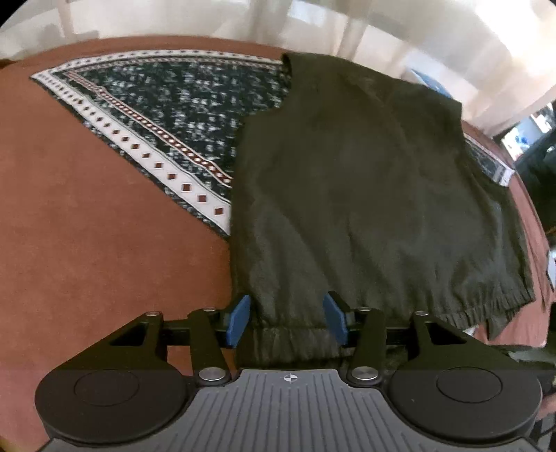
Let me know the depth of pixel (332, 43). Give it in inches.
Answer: Looks like 17.7 inches.
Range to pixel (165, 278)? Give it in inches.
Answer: Approximately 7.8 inches.
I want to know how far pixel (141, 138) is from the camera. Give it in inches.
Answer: I'd estimate 9.7 inches.
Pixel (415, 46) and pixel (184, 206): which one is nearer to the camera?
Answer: It looks like pixel (184, 206) is nearer.
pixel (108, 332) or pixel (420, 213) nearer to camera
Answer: Pixel (108, 332) is nearer.
